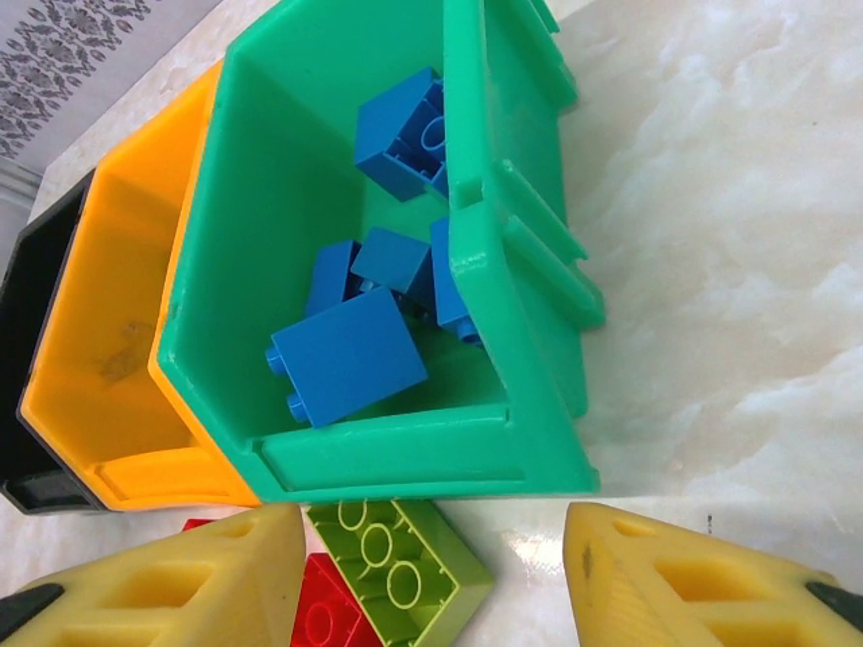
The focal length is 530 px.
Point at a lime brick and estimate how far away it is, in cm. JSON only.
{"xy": [391, 561], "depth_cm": 16.4}
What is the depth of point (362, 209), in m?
0.253
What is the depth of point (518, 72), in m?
0.170
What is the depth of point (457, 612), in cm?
15.1
